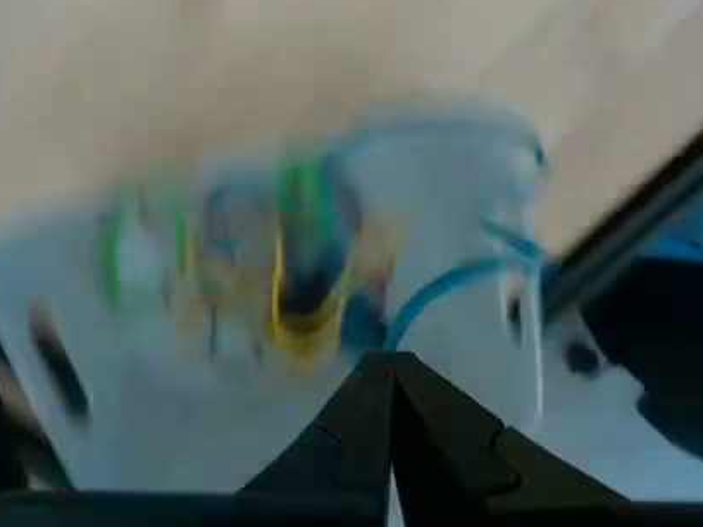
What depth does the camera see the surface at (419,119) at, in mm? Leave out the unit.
258
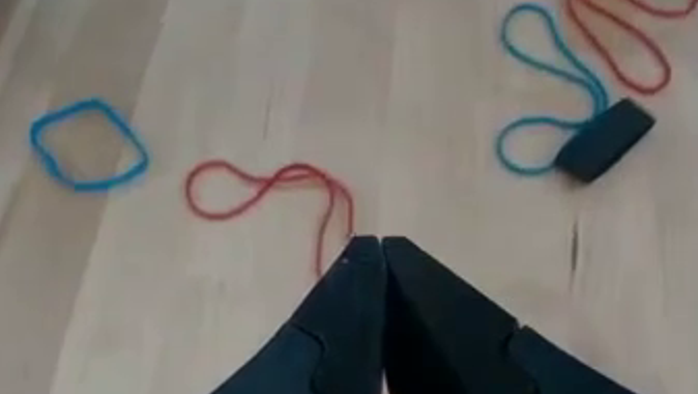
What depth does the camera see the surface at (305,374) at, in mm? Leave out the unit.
64
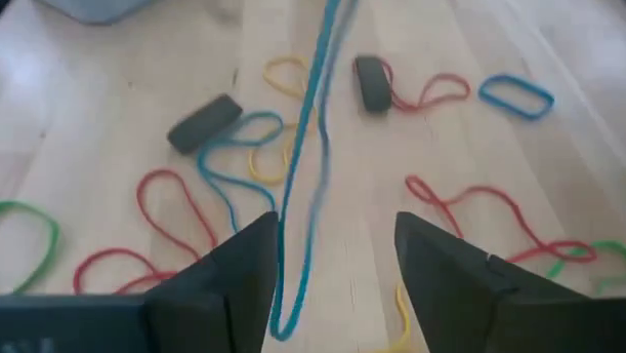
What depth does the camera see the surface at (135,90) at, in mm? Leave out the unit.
275
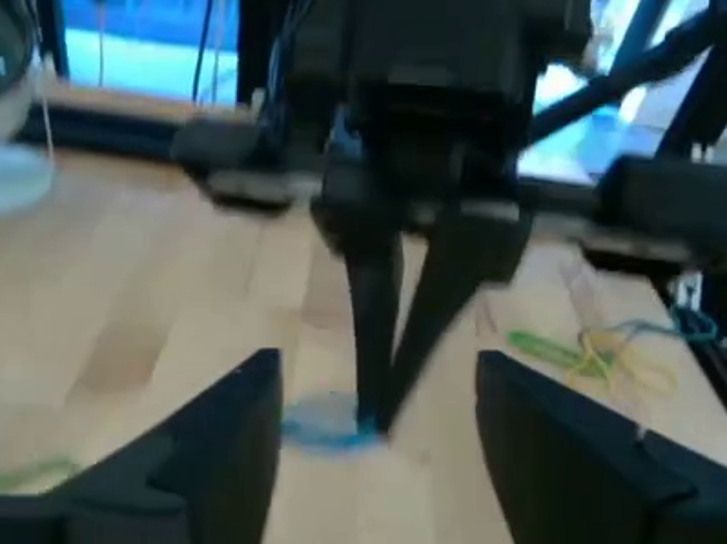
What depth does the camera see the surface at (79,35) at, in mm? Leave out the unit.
2506
